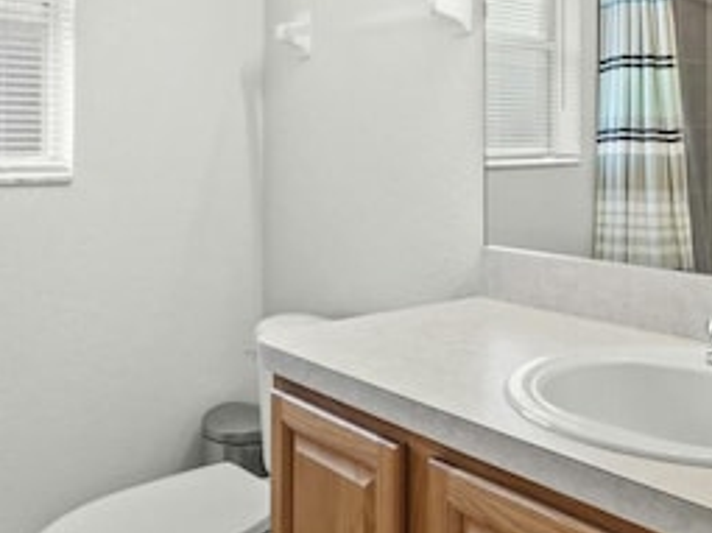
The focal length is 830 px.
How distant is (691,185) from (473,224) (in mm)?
538

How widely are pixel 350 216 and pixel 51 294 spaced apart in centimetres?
79

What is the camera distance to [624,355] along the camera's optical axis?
1.32 meters

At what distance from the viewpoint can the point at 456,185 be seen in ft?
6.27

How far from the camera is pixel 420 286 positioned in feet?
6.71

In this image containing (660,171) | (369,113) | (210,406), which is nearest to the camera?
(660,171)

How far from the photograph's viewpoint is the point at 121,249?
235 cm

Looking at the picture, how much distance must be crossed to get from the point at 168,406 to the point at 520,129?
1.33m

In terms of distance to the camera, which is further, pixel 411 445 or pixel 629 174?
pixel 629 174

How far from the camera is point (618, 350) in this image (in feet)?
4.39

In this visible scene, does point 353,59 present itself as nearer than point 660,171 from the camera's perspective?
No

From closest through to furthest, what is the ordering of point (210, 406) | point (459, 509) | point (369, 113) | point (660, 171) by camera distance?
point (459, 509), point (660, 171), point (369, 113), point (210, 406)

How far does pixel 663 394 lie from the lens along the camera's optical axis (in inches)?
50.8

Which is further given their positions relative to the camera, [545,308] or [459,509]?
[545,308]

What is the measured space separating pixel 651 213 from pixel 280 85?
4.28 ft

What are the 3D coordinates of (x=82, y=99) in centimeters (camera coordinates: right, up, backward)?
(-72, 45, -222)

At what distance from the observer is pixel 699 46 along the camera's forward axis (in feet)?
4.63

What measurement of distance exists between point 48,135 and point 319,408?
128 cm

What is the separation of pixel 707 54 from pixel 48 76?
1.65 m

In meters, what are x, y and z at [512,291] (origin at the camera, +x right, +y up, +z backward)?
(0.34, -0.05, -1.80)

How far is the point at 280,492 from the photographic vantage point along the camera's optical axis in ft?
4.80

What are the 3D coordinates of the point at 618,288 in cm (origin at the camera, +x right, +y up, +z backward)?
(50, -4, -157)

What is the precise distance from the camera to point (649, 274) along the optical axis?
1.52 metres
